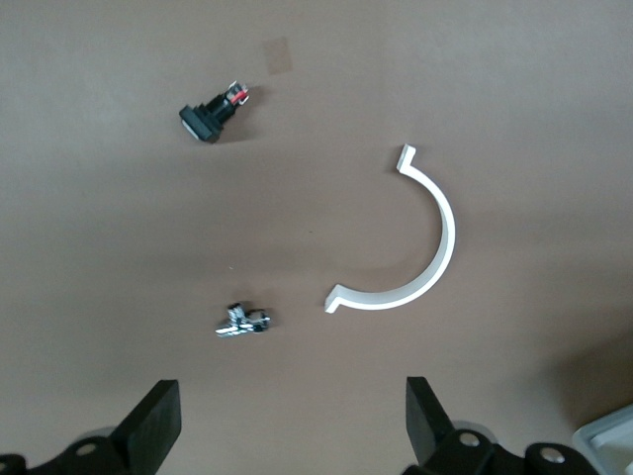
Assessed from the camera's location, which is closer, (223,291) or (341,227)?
(341,227)

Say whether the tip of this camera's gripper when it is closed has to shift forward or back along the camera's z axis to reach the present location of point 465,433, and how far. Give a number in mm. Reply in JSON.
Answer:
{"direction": "back", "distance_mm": 58}

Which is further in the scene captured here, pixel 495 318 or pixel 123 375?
pixel 123 375

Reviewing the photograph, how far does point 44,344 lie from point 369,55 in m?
0.507

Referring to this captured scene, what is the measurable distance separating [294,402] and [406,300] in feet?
0.677

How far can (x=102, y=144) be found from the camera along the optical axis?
387mm

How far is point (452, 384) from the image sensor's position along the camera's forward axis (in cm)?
46.8

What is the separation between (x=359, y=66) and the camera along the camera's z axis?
1.153ft

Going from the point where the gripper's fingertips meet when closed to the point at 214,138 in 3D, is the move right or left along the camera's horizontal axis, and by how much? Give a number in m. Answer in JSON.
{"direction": "left", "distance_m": 0.088}

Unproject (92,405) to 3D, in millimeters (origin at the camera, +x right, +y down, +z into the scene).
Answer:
(-302, 217, 505)

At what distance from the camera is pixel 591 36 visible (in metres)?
0.334

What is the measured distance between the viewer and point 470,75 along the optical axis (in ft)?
1.147

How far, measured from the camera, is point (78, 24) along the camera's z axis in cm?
35.0

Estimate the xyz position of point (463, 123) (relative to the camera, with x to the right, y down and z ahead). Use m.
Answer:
(0.137, -0.113, 0.364)

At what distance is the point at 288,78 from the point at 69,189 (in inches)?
10.24

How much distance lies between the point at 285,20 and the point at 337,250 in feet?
0.743

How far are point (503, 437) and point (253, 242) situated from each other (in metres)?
0.410

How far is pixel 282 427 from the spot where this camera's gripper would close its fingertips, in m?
0.389

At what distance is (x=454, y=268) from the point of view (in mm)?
415

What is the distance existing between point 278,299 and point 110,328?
0.212 m

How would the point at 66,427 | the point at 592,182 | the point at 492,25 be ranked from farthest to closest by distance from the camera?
the point at 66,427 → the point at 592,182 → the point at 492,25

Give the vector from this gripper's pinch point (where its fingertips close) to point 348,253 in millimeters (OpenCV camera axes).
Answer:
(42, -49, 251)

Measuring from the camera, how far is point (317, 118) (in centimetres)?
36.9

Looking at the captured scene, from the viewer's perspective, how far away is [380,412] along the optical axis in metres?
0.488

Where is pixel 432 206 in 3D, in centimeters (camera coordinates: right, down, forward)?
(11.6, -3.6, 39.3)

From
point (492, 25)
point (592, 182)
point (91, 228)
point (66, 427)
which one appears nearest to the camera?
point (492, 25)

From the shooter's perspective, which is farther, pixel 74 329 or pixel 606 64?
pixel 74 329
